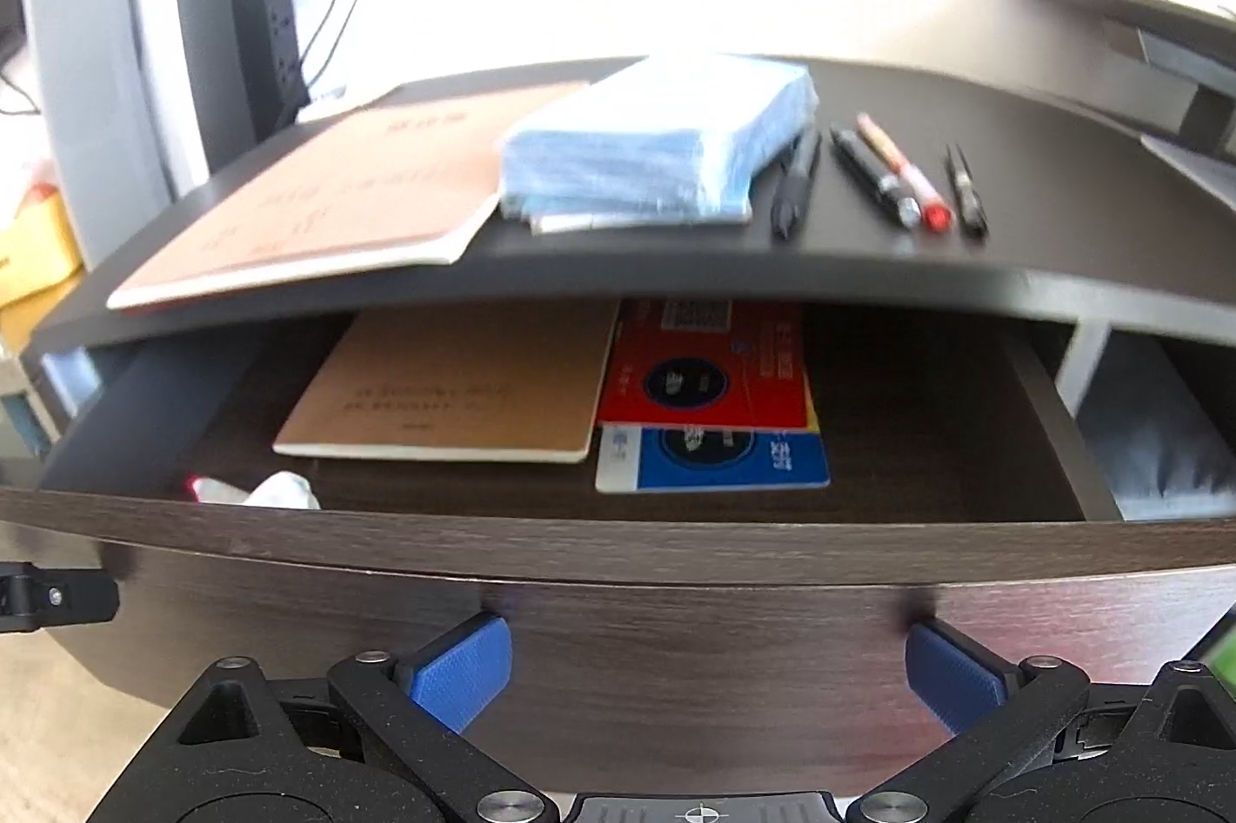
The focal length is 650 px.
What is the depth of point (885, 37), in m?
0.524
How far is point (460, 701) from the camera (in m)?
0.102
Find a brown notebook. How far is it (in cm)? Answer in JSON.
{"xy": [470, 381], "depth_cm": 34.4}
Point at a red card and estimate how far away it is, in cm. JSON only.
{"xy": [721, 365], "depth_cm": 39.4}
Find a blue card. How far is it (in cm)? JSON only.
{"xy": [639, 460], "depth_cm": 33.9}
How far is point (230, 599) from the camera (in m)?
0.122
